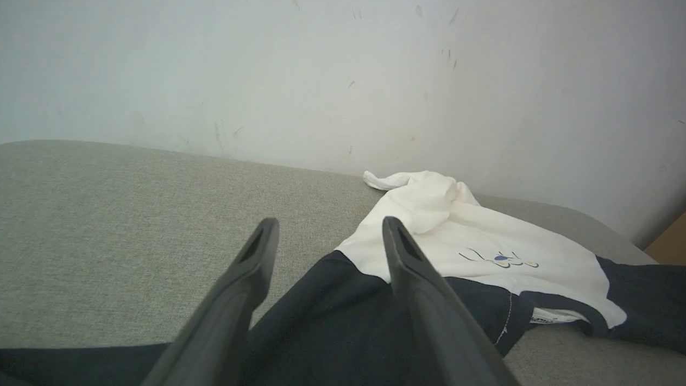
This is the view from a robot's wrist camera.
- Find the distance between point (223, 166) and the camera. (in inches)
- 14.6 in
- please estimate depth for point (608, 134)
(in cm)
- 60.9 cm
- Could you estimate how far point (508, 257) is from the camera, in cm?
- 30.0 cm
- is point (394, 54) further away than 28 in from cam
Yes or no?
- no
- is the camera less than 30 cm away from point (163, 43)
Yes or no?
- no
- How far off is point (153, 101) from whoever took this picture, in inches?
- 18.0 in
